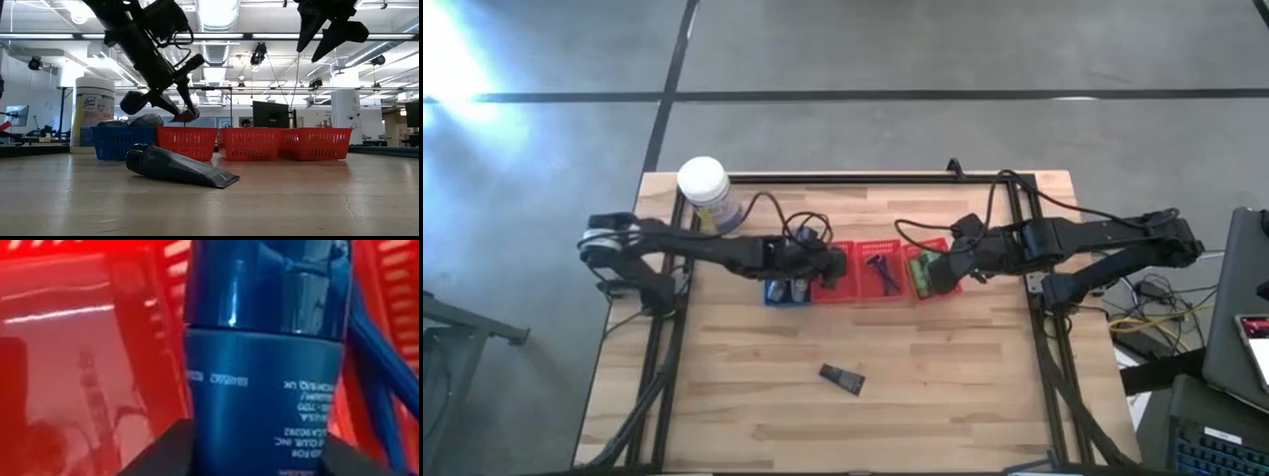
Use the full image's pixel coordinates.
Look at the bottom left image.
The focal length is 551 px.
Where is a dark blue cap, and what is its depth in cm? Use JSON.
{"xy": [263, 284], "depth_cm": 8.2}
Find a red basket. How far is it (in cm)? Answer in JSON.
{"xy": [41, 312], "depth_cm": 18.9}
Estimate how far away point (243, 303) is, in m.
0.08
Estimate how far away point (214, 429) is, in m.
0.09
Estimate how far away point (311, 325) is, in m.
0.08
